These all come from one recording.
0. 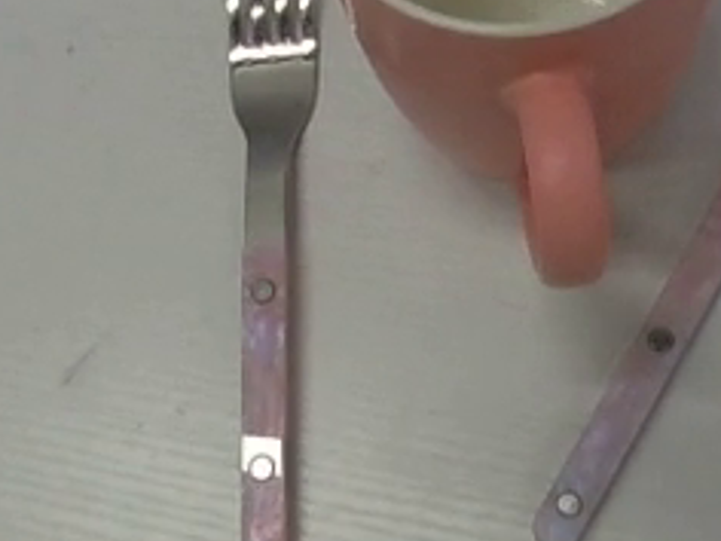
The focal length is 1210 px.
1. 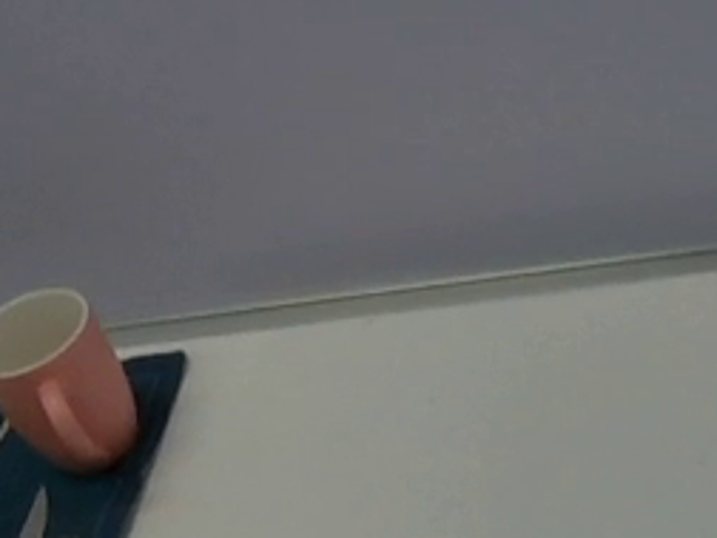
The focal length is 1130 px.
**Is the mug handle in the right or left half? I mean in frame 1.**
left

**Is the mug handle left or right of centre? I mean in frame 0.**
right

